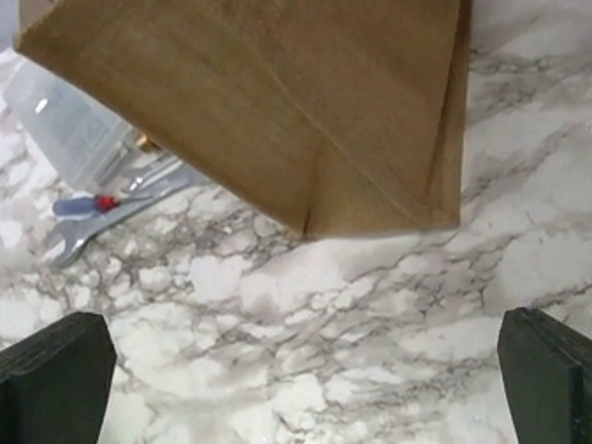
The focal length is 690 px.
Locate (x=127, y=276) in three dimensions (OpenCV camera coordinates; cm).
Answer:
(-15.1, 4.9, 62.9)

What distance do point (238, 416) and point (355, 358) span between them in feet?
0.345

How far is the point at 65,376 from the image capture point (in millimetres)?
124

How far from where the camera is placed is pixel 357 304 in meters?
0.490

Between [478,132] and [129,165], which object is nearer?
[478,132]

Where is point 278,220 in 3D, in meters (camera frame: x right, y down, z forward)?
(-0.012, -0.001, 0.502)

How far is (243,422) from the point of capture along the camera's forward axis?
50.9 centimetres

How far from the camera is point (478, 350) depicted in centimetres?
42.9

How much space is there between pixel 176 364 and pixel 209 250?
0.097 metres

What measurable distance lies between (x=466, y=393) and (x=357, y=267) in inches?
4.83

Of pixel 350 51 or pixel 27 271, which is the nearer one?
pixel 350 51

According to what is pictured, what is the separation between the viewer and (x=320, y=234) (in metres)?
0.519

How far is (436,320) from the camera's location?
0.452 metres

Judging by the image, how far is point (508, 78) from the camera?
484 mm

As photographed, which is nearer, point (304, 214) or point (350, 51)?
point (350, 51)

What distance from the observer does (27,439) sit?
0.109 metres

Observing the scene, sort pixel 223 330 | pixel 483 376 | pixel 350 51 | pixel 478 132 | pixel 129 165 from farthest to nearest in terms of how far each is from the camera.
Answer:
pixel 129 165
pixel 223 330
pixel 478 132
pixel 483 376
pixel 350 51

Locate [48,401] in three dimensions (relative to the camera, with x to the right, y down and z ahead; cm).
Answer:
(-4.2, 3.0, 11.7)

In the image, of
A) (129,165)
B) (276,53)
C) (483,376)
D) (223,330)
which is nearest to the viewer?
(276,53)

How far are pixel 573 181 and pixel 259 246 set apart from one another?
246mm

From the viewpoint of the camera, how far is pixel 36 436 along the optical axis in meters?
0.112

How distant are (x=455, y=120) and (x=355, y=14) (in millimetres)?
146

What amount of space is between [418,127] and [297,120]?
0.259 feet
